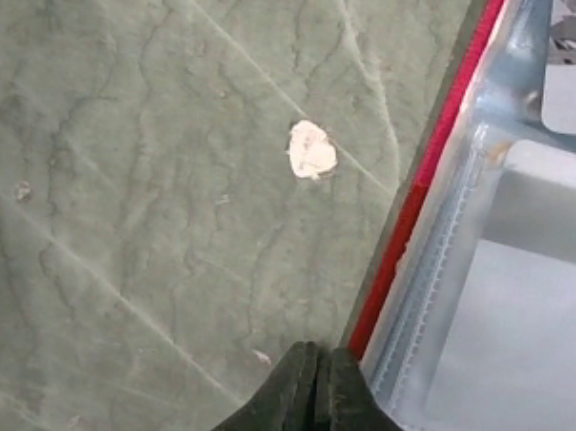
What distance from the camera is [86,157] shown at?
0.14 metres

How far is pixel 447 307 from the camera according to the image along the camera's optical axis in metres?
0.13

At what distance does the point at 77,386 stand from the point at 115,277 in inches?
1.02

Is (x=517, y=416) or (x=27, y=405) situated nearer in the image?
(x=517, y=416)

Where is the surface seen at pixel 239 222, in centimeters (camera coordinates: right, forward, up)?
(-0.9, 14.5, -0.1)

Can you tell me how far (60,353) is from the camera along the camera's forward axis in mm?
154

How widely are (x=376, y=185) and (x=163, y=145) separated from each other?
40mm

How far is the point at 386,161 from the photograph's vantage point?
14.1 centimetres

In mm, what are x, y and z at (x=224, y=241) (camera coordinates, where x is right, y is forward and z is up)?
(-12, 146, -5)

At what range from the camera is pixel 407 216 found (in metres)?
0.14

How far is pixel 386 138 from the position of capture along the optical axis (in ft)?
0.46

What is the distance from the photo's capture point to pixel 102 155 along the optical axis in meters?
0.14

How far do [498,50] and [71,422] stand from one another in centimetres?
11.3

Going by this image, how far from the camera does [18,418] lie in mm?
159

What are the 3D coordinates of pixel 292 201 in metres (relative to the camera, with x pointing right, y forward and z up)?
(0.001, 0.144, 0.003)

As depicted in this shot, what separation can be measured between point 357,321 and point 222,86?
52mm

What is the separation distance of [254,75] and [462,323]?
2.30 inches

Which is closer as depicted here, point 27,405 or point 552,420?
point 552,420

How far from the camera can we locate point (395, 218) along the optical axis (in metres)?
0.14

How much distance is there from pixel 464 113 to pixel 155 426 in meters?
0.09
